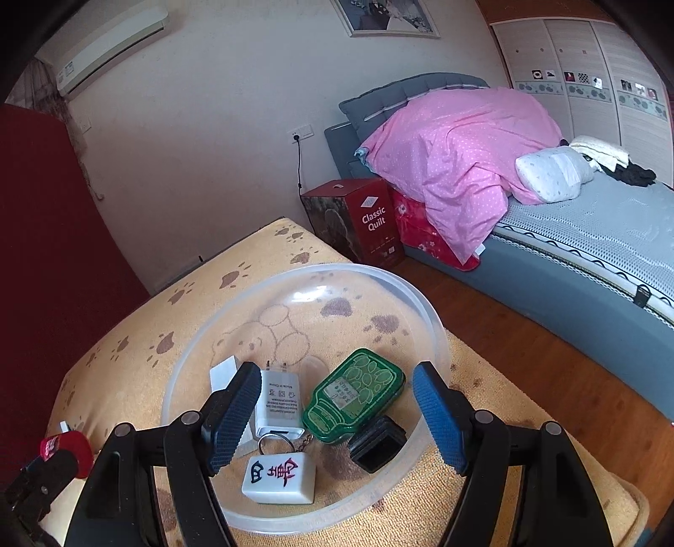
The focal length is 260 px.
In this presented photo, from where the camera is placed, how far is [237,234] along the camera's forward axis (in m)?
1.549

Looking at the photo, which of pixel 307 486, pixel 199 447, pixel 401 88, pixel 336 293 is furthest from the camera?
pixel 401 88

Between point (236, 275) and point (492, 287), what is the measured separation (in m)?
1.033

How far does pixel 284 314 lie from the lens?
263 mm

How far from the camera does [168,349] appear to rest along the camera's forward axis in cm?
28.6

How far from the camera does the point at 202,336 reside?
0.744ft

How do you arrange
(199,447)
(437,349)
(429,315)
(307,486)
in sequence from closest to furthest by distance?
1. (199,447)
2. (307,486)
3. (437,349)
4. (429,315)

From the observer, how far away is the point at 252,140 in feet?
4.384

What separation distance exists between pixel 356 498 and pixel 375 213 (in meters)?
1.344

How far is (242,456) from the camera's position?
0.151 metres

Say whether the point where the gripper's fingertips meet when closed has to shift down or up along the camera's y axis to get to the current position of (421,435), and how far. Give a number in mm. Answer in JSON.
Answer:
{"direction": "down", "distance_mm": 28}

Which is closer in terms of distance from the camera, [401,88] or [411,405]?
[411,405]

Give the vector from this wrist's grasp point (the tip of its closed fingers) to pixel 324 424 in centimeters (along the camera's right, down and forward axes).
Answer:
(-0.9, 3.8, 0.9)

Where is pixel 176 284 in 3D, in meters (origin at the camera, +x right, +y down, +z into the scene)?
(-0.330, -0.025, 0.454)

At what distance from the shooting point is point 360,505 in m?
0.086

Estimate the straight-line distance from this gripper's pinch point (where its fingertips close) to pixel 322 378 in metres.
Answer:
0.065

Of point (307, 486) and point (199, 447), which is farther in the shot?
point (307, 486)

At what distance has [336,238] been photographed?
1485mm

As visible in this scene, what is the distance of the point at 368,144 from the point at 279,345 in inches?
58.83

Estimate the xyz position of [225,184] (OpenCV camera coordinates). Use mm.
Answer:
(-696, -695, 1383)

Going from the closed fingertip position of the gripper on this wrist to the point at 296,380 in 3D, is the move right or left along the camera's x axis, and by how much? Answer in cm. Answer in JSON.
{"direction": "left", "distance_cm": 3.0}

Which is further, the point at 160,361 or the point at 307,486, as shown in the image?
the point at 160,361

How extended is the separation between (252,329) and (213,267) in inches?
9.87

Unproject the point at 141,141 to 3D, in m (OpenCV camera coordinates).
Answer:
(-1.188, -0.940, 1.009)

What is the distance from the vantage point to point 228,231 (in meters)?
1.514

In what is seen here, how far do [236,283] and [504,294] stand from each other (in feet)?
3.412

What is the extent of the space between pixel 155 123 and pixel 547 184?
6.795 feet
